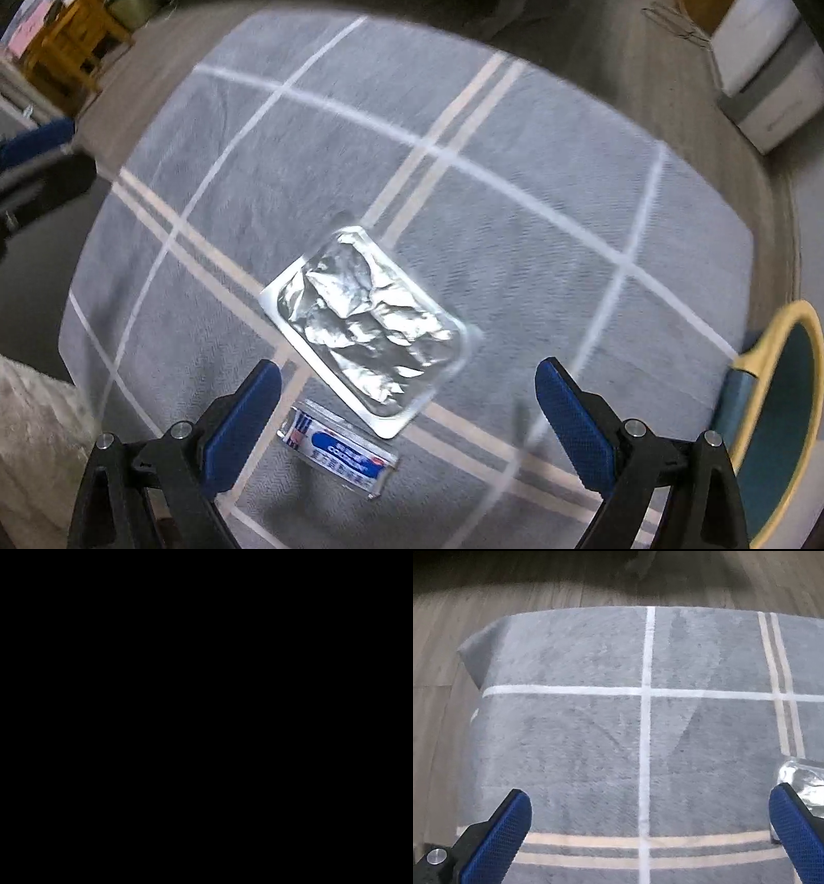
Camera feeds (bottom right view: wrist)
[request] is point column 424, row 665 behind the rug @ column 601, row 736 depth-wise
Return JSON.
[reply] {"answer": true}
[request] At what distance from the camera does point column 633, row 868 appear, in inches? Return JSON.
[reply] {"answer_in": 7.4}
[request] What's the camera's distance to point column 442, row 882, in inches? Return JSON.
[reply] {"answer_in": 2.4}
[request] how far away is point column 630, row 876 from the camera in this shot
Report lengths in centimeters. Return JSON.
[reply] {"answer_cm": 18.6}
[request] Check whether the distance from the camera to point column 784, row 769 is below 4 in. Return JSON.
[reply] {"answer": false}
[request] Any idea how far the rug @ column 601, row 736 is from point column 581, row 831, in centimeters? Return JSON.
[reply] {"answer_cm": 7.2}
